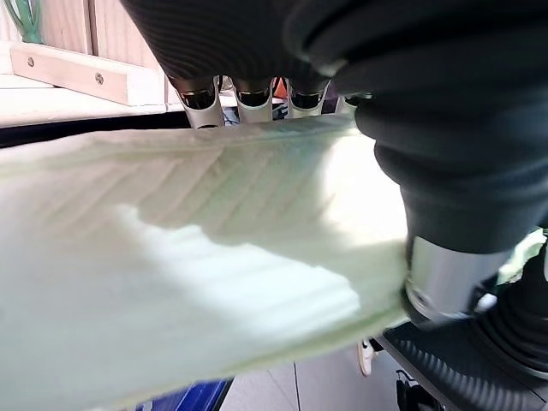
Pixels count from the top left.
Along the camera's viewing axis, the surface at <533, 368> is 5 inches out.
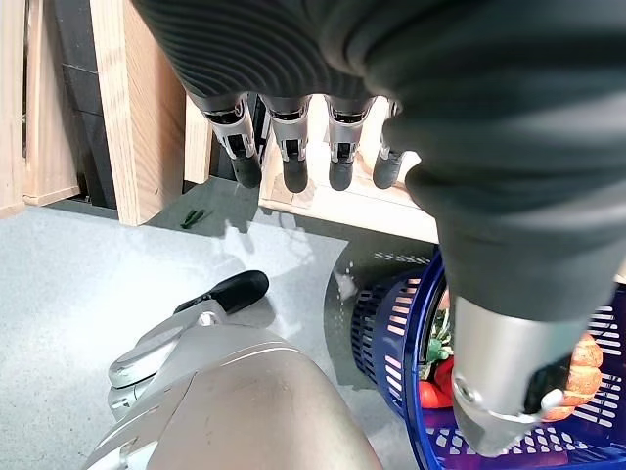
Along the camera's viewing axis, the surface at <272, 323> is 27 inches out.
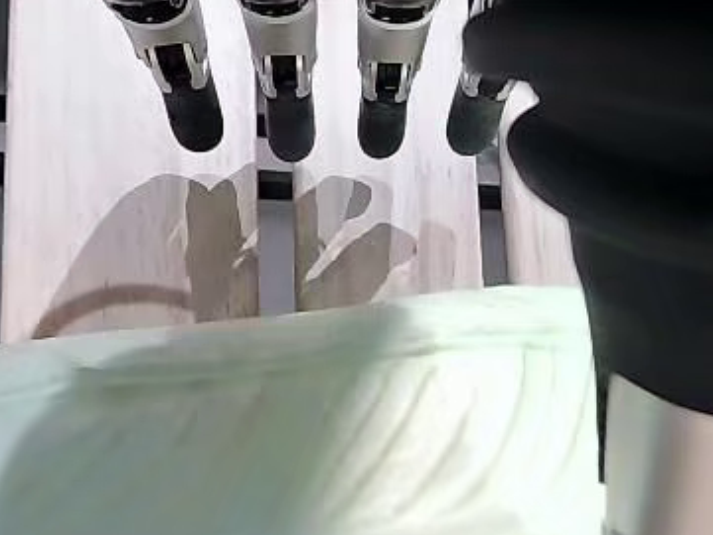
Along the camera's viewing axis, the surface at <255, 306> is 7 inches out.
